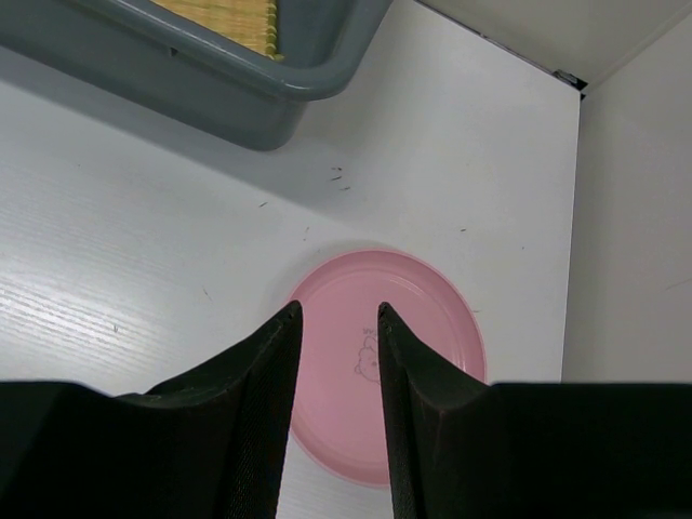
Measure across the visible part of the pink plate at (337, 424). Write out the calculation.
True size ~ 20.0 cm
Edges: (294, 437), (443, 276)
Size in pixels = sqrt((443 - 294)**2 + (437 - 276)**2) = 219 px
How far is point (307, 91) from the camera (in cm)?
27.7
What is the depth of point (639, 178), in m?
0.475
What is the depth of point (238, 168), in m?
0.398
